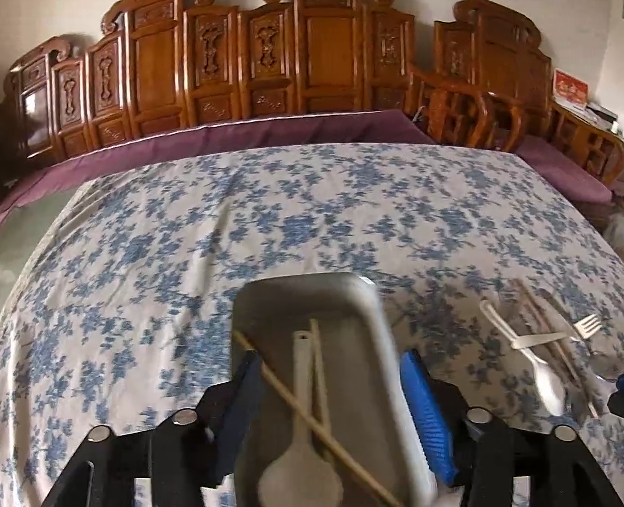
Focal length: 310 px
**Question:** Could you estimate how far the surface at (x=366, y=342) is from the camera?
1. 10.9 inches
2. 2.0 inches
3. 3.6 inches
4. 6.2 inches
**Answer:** 1.

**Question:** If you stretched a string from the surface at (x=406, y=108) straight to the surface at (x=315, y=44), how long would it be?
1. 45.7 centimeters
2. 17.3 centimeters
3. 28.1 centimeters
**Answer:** 1.

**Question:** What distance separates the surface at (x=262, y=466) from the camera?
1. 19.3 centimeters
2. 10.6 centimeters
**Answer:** 1.

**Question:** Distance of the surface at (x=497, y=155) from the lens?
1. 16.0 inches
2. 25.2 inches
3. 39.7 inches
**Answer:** 2.

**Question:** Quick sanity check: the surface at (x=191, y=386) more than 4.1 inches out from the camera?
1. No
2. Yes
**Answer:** 2.

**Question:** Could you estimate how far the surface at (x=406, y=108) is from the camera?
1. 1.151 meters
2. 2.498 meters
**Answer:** 1.

